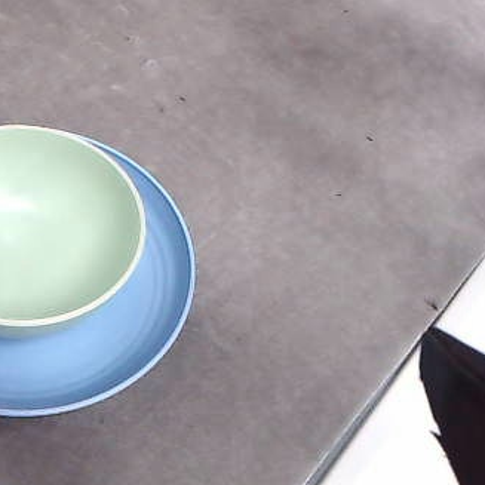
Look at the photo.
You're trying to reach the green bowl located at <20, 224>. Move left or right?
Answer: It's left for the green bowl located at <20, 224>.
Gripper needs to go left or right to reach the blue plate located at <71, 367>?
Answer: Going by the photo, left.
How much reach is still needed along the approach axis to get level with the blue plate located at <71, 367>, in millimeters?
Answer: 218 millimeters in the pointing direction.
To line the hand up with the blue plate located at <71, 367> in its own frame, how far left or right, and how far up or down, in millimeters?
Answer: It's 59 millimeters to the left and 158 millimeters down.
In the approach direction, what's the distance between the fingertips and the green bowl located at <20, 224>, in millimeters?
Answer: Close to 293 millimeters.
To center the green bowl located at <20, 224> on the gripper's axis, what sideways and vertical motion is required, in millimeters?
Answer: The sideways and vertical offset from the gripper's axis to the green bowl located at <20, 224> is 101 millimeters to the left and 102 millimeters down.
